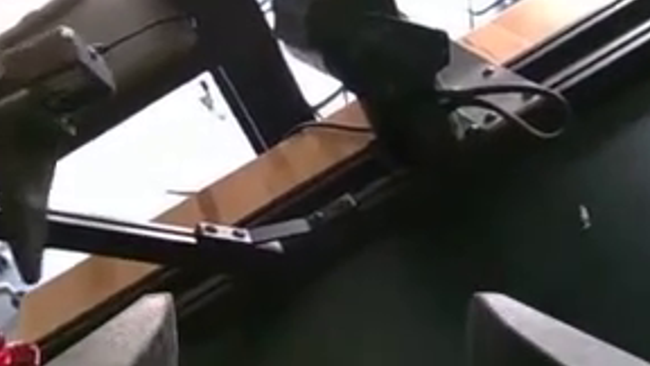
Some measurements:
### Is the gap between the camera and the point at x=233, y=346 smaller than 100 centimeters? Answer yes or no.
Yes

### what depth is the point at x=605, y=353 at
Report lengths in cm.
8.6 centimeters

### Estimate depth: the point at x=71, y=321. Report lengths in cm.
54.5 centimeters

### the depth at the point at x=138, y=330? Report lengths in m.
0.086 meters

